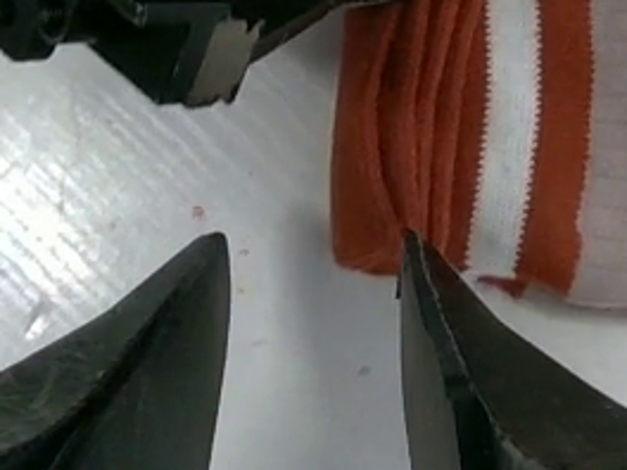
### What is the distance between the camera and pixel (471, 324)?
Roughly 106 millimetres from the viewpoint.

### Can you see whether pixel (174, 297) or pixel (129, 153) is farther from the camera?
Pixel (129, 153).

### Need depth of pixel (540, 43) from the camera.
179 millimetres.

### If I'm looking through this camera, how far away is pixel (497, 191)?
The depth is 180 millimetres.

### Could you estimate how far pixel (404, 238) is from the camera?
Close to 161 millimetres.

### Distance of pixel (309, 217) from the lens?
It's roughly 184 millimetres from the lens.

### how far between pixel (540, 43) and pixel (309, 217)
It's about 56 millimetres.

